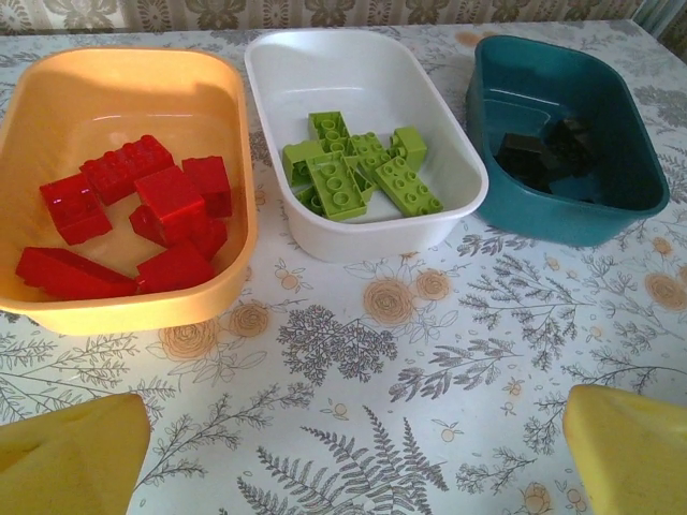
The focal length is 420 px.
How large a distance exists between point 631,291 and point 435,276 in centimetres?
18.3

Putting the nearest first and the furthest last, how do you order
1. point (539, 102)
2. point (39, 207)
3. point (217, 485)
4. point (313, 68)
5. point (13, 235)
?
point (217, 485) < point (13, 235) < point (39, 207) < point (313, 68) < point (539, 102)

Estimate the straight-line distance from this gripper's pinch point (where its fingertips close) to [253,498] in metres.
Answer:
0.190

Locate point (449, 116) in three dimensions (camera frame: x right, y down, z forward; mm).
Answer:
(88, -123, 360)

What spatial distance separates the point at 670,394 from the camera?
31.8 cm

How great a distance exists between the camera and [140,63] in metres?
0.356

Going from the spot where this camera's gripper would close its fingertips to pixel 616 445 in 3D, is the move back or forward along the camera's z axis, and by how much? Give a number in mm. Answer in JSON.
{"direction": "back", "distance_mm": 17}

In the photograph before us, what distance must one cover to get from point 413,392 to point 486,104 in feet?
1.171

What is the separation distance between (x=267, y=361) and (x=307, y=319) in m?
0.042

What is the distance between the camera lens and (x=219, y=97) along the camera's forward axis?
0.381 meters

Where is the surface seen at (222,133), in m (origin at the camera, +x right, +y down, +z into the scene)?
(-0.116, -0.117, 0.390)

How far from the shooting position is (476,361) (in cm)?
31.0

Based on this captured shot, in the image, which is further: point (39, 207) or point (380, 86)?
point (380, 86)

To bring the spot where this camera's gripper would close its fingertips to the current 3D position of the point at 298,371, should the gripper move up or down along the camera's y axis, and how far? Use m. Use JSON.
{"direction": "down", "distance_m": 0.043}

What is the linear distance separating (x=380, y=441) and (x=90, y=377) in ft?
0.624

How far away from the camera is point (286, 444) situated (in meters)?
0.260

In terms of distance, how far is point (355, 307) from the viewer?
12.59 inches

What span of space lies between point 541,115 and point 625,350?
29.4cm

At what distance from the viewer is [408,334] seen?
0.314 metres

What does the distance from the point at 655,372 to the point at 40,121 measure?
0.519 meters

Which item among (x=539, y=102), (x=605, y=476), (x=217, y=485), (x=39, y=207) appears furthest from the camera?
(x=539, y=102)

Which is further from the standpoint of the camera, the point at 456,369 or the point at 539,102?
the point at 539,102

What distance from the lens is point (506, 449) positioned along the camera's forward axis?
27.8cm

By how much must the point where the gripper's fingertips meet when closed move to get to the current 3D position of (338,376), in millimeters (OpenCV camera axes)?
(-8, 47, 195)

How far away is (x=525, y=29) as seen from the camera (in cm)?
61.5

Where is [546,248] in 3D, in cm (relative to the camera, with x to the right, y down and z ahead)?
(18.3, -0.9, 38.2)

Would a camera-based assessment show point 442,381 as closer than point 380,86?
Yes
